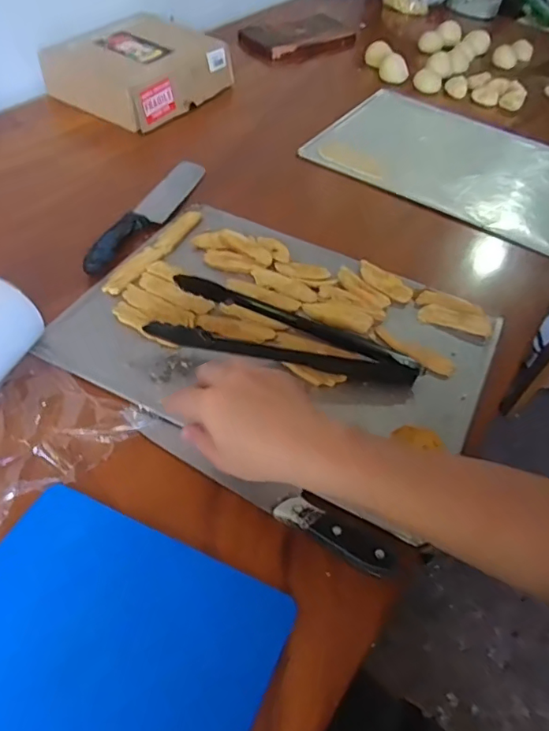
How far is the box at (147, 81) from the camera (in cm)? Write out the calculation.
Edge pixels: (61, 102), (222, 41)
Actual size ~ 30.4 cm
Size in pixels = sqrt((222 - 61)**2 + (102 - 41)**2) = 172 px
Focal length ~ 530 px
Depth = focal length * actual size / size in pixels = 530 * 30.4 / 172 = 93.7 cm
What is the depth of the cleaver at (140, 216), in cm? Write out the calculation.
Edge pixels: (86, 274), (202, 166)
Actual size ~ 21.8 cm
Size in pixels = sqrt((202 - 86)**2 + (274 - 166)**2) = 158 px
Depth = focal length * actual size / size in pixels = 530 * 21.8 / 158 = 73.1 cm
